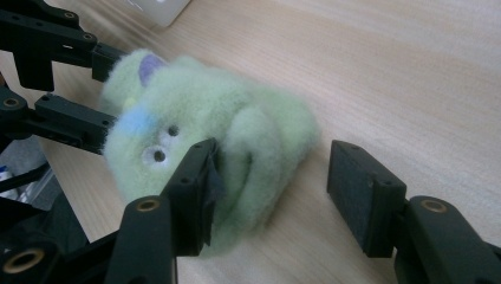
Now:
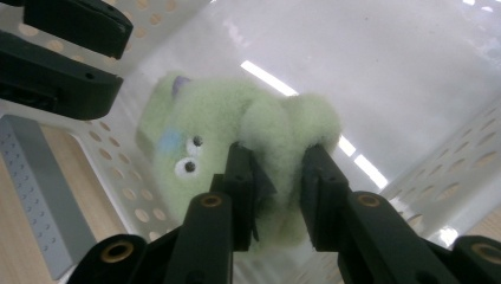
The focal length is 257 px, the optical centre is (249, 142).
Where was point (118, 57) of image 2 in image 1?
moved
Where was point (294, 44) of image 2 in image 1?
out of view
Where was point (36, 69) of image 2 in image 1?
moved
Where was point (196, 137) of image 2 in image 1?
moved
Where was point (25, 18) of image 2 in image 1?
moved
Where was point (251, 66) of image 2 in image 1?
out of view
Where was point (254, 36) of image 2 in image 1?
out of view
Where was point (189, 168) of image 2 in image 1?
moved
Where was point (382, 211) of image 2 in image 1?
on the gripper
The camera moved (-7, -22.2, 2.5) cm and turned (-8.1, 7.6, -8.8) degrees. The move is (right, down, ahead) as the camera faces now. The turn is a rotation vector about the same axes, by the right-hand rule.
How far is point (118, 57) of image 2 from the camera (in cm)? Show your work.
In image 1: it moved, so can't triangulate
Depth by eye ≈ 13.3 cm
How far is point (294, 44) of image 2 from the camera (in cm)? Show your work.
In image 1: out of view, so can't triangulate
Depth by eye ≈ 18.1 cm
